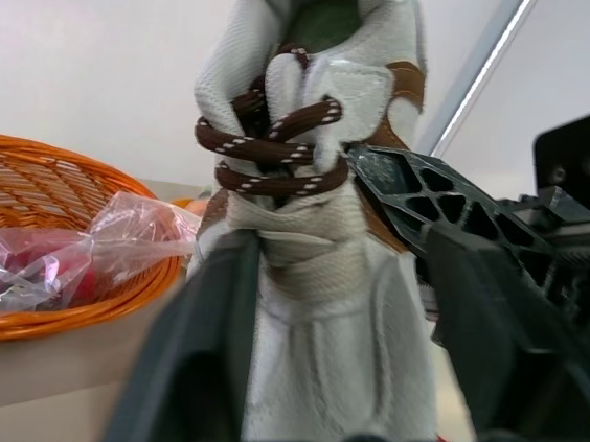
- Is the separation between the spot at pixel column 84, row 263 and the camera under 100 millimetres?
- Nope.
- need distance the spot at pixel column 256, row 69 to the spot at pixel column 177, row 213
(Unit: millimetres)
- Around 349 millimetres.
- For this image, determine the depth of the spot at pixel column 177, row 213. (Unit: millimetres)
- Around 432 millimetres.
